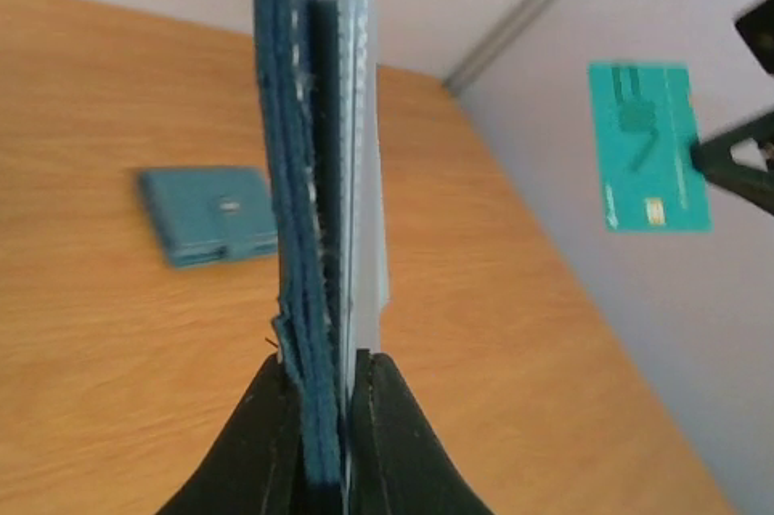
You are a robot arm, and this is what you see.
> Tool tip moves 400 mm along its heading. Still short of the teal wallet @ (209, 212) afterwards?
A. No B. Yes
A
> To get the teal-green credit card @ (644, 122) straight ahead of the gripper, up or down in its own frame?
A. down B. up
A
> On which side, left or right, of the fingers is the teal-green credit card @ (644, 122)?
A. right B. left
A
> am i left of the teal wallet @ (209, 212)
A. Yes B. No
B
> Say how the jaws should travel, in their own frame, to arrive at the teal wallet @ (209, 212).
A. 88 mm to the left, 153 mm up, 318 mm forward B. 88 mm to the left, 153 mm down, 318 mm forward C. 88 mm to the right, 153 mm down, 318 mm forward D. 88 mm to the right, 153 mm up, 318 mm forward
B
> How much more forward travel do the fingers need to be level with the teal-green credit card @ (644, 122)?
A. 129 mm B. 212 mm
B
